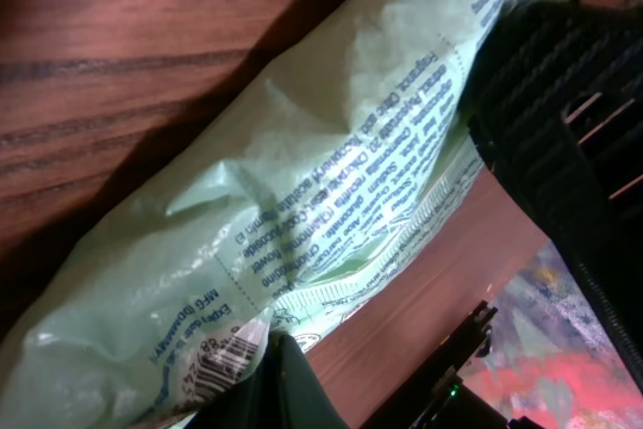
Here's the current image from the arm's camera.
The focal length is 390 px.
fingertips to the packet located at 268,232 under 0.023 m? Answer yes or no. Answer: no
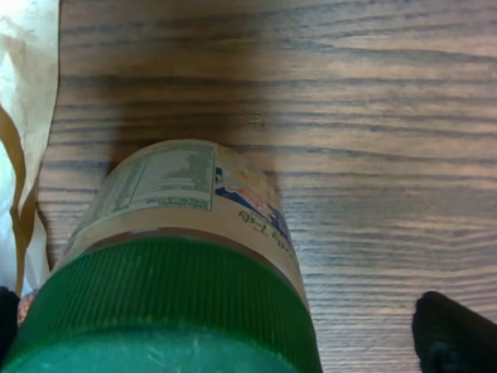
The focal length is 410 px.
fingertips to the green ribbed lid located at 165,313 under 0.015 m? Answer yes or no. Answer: no
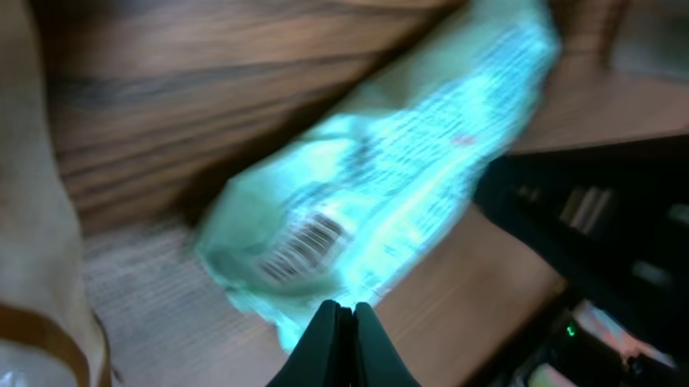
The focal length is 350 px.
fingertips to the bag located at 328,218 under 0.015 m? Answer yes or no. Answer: no
